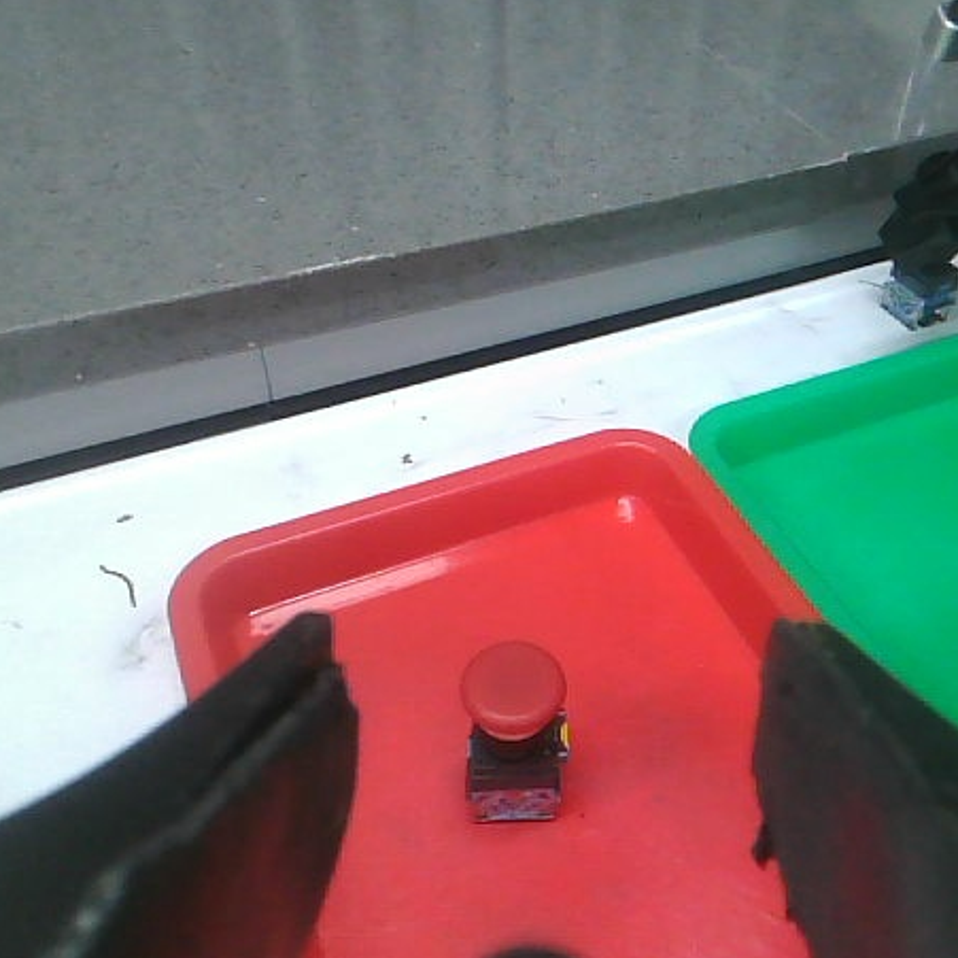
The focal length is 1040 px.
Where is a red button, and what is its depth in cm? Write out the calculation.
Pixel: (512, 687)
Edge pixels: (477, 654), (547, 723)
Apparent span = √((547 − 477)² + (723 − 654)²) = 98 px
Actual span ≈ 3.6 cm
Depth = focal length × actual span ÷ apparent span = 1040 × 3.6 ÷ 98 = 38.2 cm
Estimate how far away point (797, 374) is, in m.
0.644
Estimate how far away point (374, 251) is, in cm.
55.9
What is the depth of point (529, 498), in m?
0.534
